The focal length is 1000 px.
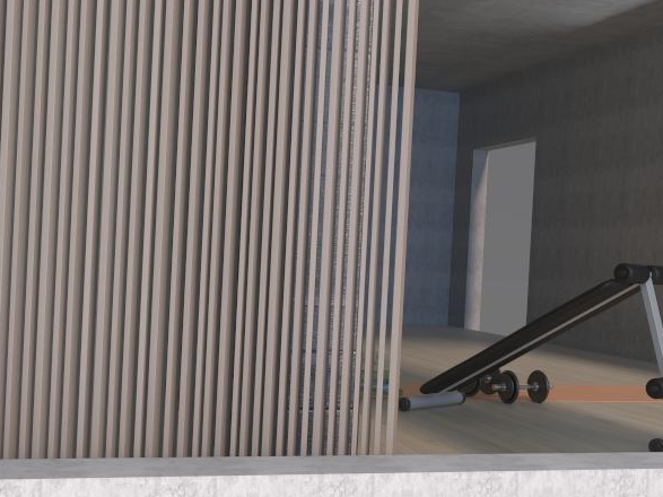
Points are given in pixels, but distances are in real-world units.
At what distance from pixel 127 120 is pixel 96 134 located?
72 mm

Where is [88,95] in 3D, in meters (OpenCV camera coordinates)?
(-0.51, -0.32, 2.12)

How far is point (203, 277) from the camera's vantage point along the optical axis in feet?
7.10

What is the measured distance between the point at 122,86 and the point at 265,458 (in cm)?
86

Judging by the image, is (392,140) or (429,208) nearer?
(392,140)

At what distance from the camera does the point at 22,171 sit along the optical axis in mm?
2054

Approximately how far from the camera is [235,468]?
2048mm

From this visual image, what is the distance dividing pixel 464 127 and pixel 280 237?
32.2 ft

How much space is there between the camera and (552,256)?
383 inches

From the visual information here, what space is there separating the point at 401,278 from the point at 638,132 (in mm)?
6748

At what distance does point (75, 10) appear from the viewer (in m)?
2.09

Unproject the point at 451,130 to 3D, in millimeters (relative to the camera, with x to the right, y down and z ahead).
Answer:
(1420, -1399, 11952)

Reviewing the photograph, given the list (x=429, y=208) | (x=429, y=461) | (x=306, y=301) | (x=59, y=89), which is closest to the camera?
(x=59, y=89)

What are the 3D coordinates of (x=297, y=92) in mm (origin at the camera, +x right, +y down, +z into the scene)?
(-75, -346, 2230)

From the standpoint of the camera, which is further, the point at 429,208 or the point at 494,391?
the point at 429,208

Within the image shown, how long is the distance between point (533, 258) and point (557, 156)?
1052 mm

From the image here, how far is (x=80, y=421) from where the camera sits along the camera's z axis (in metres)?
2.09

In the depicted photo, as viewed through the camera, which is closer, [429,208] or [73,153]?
[73,153]

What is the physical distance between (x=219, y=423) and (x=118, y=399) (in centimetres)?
23

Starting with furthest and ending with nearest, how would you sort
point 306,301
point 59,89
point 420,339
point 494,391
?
point 420,339 > point 494,391 > point 306,301 > point 59,89

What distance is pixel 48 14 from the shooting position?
6.84ft

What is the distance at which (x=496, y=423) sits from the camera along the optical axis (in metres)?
4.53

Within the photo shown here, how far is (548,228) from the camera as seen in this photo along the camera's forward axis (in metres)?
9.84
